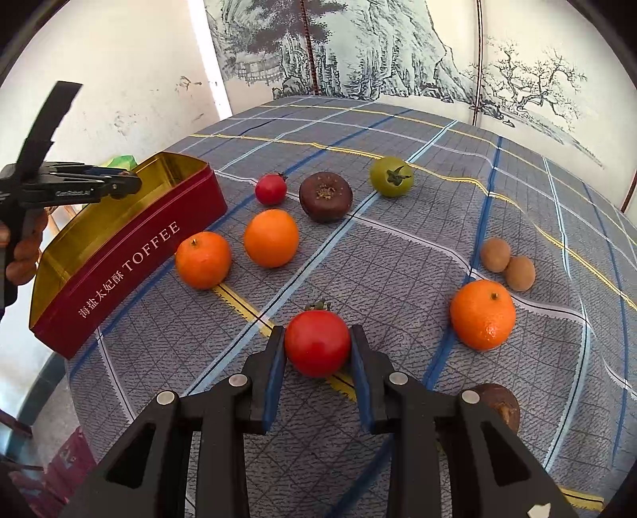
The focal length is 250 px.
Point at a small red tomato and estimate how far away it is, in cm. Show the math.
Position in the image: (271, 188)
Edge pixels: (254, 190), (287, 190)
Size in the image = 287 − 254 = 33 px
Physical size ≈ 2.9 cm
Depth = focal length × physical size ÷ size in the image = 250 × 2.9 ÷ 33 = 22.0 cm
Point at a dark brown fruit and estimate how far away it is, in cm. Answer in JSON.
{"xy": [325, 196], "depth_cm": 17.9}
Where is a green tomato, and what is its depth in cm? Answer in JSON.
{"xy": [391, 175], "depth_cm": 18.5}
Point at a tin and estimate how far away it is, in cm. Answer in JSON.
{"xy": [131, 255], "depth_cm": 15.9}
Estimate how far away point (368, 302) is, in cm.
14.1
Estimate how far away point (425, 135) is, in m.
0.31
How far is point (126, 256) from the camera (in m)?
0.15
